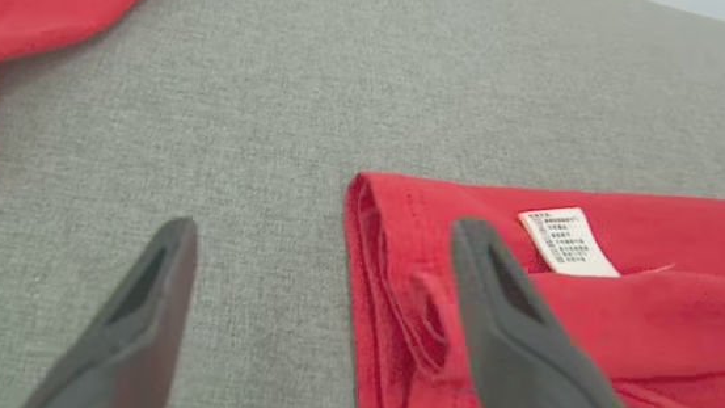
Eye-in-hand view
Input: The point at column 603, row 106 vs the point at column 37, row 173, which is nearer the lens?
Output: The nearer one is the point at column 37, row 173.
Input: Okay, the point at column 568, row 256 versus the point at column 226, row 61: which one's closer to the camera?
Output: The point at column 568, row 256 is nearer.
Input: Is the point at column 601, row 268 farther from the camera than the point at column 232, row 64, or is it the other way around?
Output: That would be the point at column 232, row 64.
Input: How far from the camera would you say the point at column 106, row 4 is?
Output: It's 0.233 m away.
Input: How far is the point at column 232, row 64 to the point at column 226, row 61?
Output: About 0.003 m, straight-line.
